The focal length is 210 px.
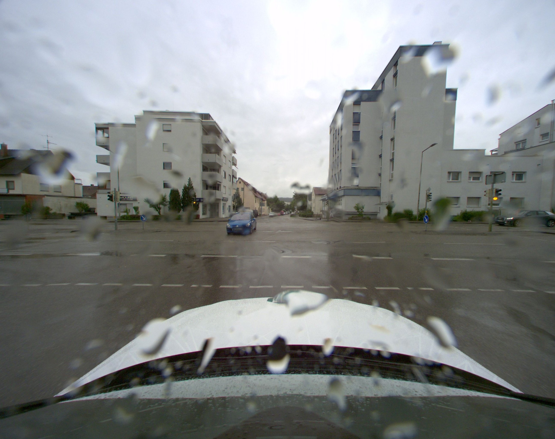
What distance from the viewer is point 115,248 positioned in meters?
10.1

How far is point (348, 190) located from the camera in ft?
106

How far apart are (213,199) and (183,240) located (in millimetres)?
24870

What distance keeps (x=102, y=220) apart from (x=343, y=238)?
2975 cm

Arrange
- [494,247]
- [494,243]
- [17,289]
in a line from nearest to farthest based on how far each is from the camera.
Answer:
[17,289] → [494,247] → [494,243]

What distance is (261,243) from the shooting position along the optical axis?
11094 mm

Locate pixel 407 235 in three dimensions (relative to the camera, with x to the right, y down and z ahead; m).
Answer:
(8.30, 1.13, 13.64)

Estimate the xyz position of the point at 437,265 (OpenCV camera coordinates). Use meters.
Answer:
(5.04, 1.50, 6.68)

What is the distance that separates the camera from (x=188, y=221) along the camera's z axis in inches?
1057

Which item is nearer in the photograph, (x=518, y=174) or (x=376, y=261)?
(x=376, y=261)

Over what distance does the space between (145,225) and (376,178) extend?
30840mm

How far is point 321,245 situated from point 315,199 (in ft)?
199

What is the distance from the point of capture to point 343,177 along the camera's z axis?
109 feet

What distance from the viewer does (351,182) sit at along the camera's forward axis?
32.5m

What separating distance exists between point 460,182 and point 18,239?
4264 cm

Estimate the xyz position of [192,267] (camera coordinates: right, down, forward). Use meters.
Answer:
(-2.75, 1.49, 6.42)

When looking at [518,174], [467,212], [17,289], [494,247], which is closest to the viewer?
[17,289]

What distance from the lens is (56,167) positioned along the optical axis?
35.1m

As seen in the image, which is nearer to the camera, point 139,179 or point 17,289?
point 17,289

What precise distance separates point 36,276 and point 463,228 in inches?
979

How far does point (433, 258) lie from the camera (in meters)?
7.76

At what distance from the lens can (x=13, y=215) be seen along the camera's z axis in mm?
26290

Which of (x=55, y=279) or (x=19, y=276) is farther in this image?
(x=19, y=276)
